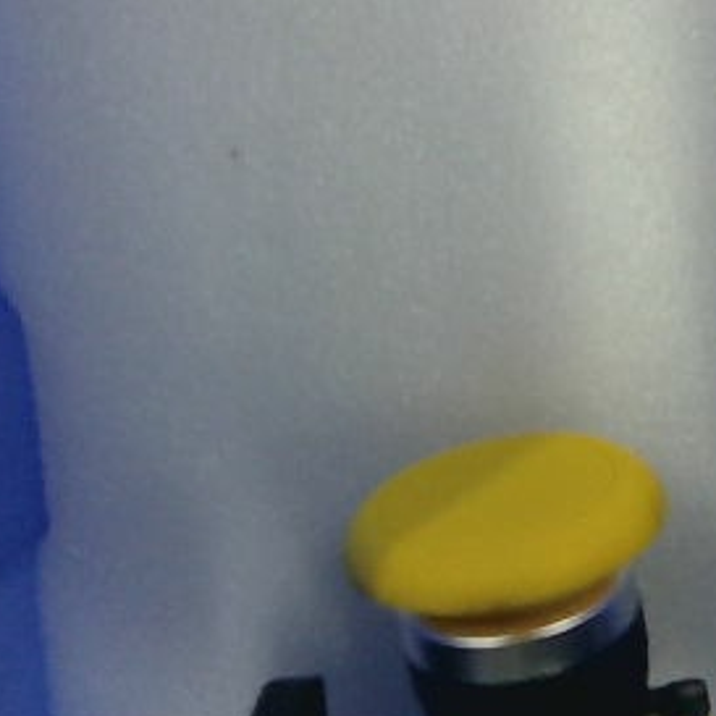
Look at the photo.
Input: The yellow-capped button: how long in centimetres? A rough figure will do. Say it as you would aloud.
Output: four centimetres
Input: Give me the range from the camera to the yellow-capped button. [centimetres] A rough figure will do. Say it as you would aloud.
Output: fifteen centimetres
